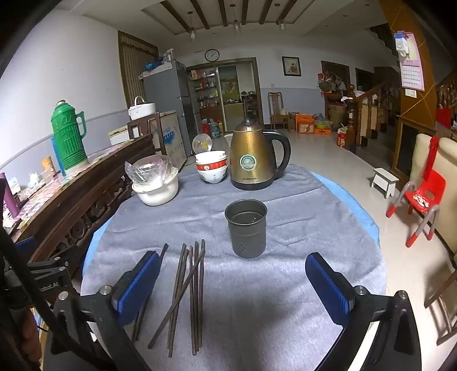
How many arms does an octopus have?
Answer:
Eight
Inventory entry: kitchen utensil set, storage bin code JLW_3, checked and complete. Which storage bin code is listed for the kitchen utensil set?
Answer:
JLW_3
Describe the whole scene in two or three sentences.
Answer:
A robot gripper with black and blue fingers reaches over a grey table holding a gold and black kettle, bowls, a dark cylindrical holder and several long thin dark sticks. Behind the table is a cluttered room with white walls, a clock, a doorway with shelves beyond it, and wooden stairs on the right. A red folding chair stands to the right of the table.
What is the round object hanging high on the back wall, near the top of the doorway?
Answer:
A wall clock
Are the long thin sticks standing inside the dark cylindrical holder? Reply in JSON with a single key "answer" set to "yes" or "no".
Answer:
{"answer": "no"}
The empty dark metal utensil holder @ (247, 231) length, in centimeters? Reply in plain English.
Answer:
Taking its longest dimension, the empty dark metal utensil holder @ (247, 231) measures about 12cm.
